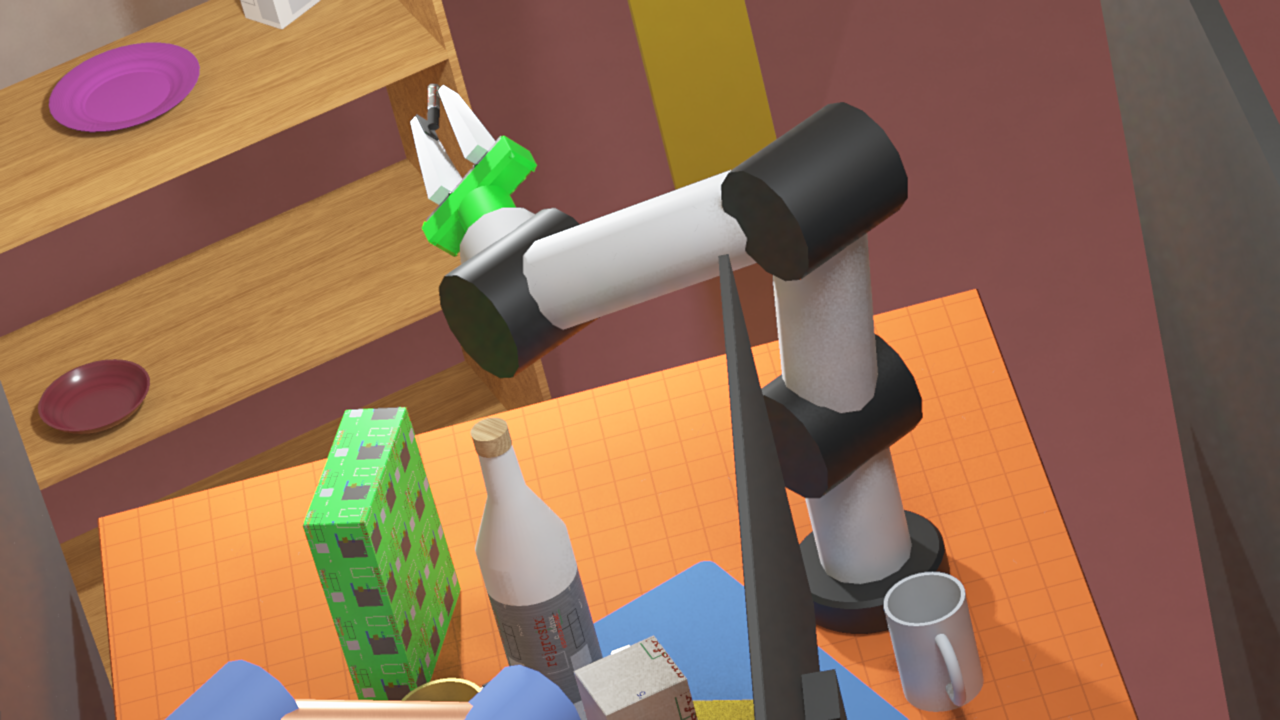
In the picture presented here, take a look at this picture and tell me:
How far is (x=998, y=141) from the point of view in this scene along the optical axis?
5.73 m

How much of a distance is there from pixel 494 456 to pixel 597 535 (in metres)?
0.38

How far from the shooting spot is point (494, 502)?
3.75m

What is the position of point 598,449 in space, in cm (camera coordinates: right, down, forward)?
(-3.7, 7.9, 418.5)

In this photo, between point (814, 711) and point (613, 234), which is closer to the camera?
point (814, 711)

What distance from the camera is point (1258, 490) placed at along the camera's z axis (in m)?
3.91

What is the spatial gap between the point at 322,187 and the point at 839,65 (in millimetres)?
670

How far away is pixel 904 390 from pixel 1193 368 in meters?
0.42

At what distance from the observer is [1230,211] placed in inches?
142.89

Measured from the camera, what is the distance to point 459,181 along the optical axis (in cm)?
404.5

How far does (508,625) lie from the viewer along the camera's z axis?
3.80 meters

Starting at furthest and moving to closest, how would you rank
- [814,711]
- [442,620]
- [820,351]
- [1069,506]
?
[1069,506] → [442,620] → [820,351] → [814,711]

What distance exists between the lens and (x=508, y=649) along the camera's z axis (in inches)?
150.68

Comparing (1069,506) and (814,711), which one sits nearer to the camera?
(814,711)

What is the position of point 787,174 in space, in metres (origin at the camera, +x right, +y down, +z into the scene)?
(0.113, -0.142, 3.623)

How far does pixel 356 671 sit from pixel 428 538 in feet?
0.44

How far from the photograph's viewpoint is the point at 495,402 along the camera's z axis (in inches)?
216.56
